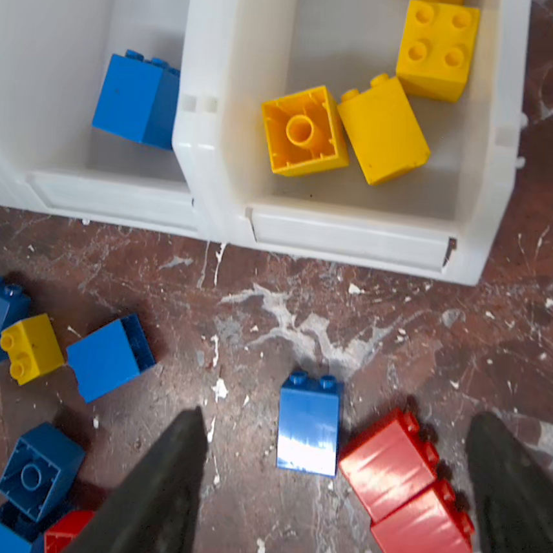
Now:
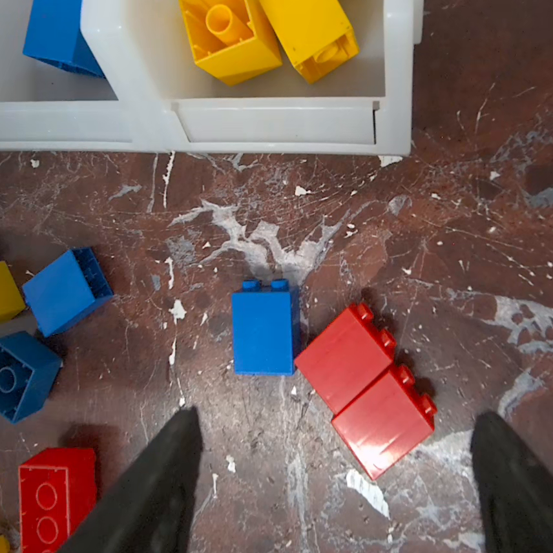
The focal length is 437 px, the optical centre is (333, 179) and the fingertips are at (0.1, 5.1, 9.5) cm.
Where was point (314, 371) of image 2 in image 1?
[356, 474]
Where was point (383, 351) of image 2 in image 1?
[427, 465]
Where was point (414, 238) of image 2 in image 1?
[464, 352]
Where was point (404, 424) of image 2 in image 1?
[442, 539]
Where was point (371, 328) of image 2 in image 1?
[416, 440]
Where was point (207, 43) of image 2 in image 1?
[285, 151]
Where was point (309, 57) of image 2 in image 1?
[385, 175]
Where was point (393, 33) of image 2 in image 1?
[491, 200]
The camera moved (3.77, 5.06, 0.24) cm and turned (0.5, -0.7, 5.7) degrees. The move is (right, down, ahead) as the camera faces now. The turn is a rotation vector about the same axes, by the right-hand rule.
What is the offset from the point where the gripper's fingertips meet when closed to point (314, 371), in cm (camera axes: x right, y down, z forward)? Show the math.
Same point in image 1: (356, 474)
Lens distortion: small
With the camera's turn undone = (356, 474) rotated by (-0.5, 0.7, -5.7) degrees = (391, 476)
Disparity in y = 476 - 371 = 105 px
Pixels from centre = 476 - 179 = 297 px
Depth = (focal length × move down - pixels from centre × move ahead) / disparity = (437 × 5.06 - 297 × 0.24) / 105 = (2211.22 - 71.28) / 105 = 2139.94 / 105 = 20.4 cm
Right of the camera ≈ -0.9 cm
Down from the camera ≈ 8.4 cm
From the fingertips = (right, down, depth) - fingertips = (-0.9, 8.4, 20.4) - (0.1, 5.1, 9.5) = (-1.0, 3.3, 10.9) cm
Between the fingers? no
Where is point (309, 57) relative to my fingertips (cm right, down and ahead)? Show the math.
Same point in image 1: (385, 175)
Lens distortion: small
With the camera's turn undone = (385, 175) rotated by (-0.5, 0.7, -5.7) degrees = (390, 173)
Disparity in y = 173 - 57 = 116 px
Pixels from centre = 173 - 179 = -6 px
Depth = (focal length × move down - pixels from centre × move ahead) / disparity = (437 × 5.06 - (-6) × 0.24) / 116 = (2211.22 - (-1.44)) / 116 = 2212.66 / 116 = 19.1 cm
Right of the camera ≈ -1.0 cm
Down from the camera ≈ -5.0 cm
From the fingertips = (right, down, depth) - fingertips = (-1.0, -5.0, 19.1) - (0.1, 5.1, 9.5) = (-1.1, -10.1, 9.6) cm
Between the fingers? no
